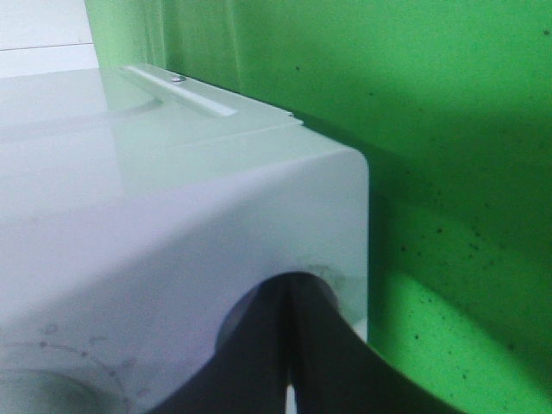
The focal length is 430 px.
Say which is more distant from the camera: the spot at pixel 400,131 or the spot at pixel 36,275. Tell me briefly.
The spot at pixel 400,131, it's more distant.
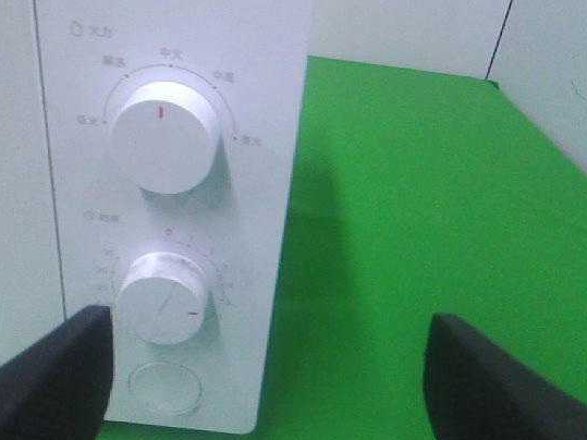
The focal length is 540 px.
Say which is more distant from the camera: the spot at pixel 207,307 or the spot at pixel 269,80. Tell me briefly.
The spot at pixel 207,307, it's more distant.
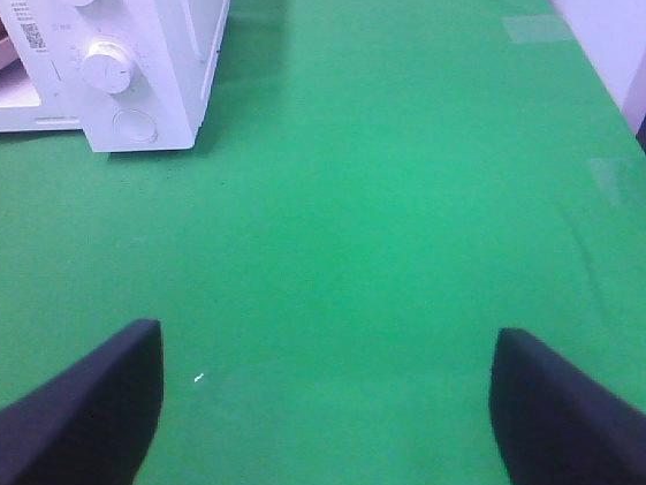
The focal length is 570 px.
Say which is more distant from the camera: the spot at pixel 455,217 or the spot at pixel 403,462. Tell me briefly.
The spot at pixel 455,217, it's more distant.
